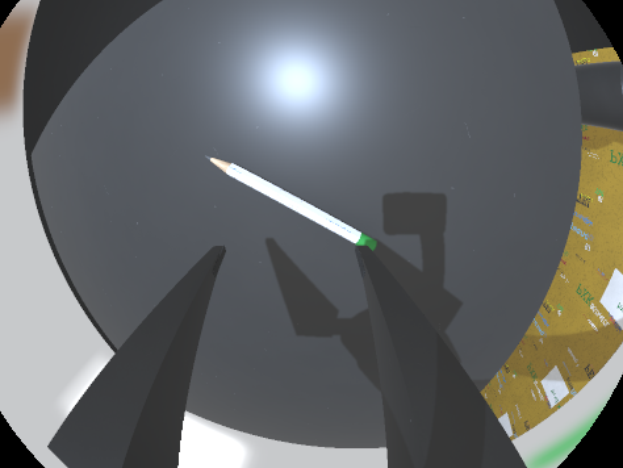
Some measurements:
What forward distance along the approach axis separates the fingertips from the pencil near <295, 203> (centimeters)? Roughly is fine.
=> Only counting the approach direction, the pencil near <295, 203> is forward of the fingertip plane by 4 centimeters.
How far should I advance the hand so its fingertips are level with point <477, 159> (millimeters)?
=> Along the tool axis, point <477, 159> sits beyond the tool tip by 31 millimeters.
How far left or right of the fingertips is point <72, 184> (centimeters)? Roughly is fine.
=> With respect to the gripper tips, the lateral displacement of point <72, 184> is 34 centimeters to the left.
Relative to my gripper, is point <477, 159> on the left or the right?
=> To grasp point <477, 159>, the jaws have to slide right.
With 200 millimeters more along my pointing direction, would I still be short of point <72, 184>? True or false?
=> False
